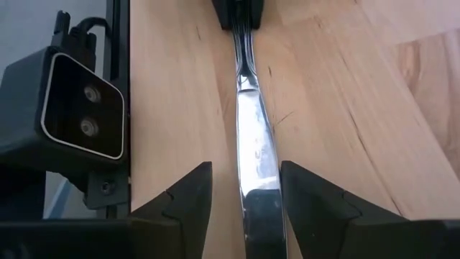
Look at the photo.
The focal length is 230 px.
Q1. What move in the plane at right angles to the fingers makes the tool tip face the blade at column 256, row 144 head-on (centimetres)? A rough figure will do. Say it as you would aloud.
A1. Right zero centimetres / up one centimetre.

